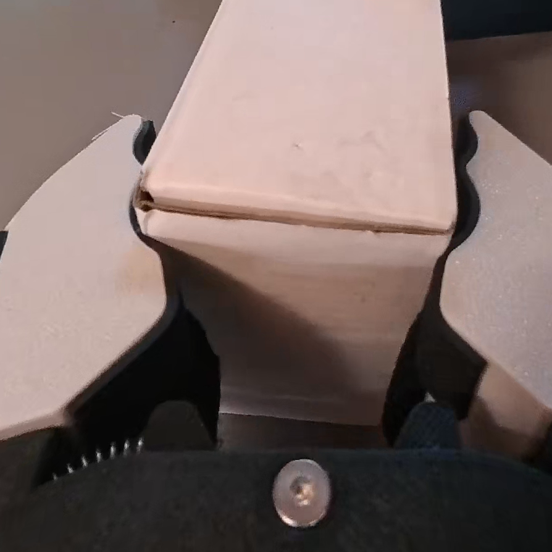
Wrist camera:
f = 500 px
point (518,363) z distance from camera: 68 mm
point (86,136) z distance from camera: 241 mm
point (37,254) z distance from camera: 86 mm
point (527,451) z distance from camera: 69 mm
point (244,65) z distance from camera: 93 mm
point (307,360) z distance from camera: 122 mm
